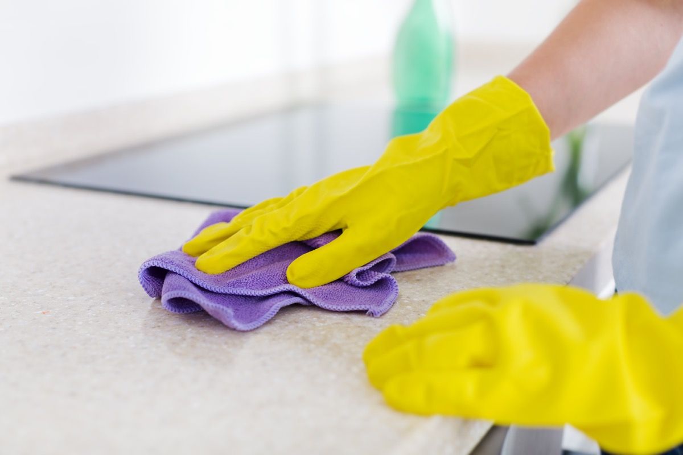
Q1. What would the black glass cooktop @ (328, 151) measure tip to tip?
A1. It's 62.9 centimeters long.

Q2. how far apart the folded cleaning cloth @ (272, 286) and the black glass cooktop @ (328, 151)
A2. Just about 51.3 centimeters.

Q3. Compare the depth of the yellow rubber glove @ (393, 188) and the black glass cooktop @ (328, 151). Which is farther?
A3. That's the black glass cooktop.

